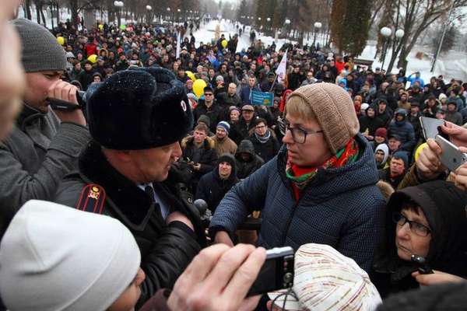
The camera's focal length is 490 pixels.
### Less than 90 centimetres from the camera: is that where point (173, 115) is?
no

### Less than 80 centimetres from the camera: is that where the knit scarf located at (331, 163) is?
no

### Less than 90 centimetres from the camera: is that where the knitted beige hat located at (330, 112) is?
no

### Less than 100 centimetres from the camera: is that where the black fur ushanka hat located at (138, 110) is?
no

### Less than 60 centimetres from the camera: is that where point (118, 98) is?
no

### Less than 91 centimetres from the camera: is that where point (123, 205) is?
no

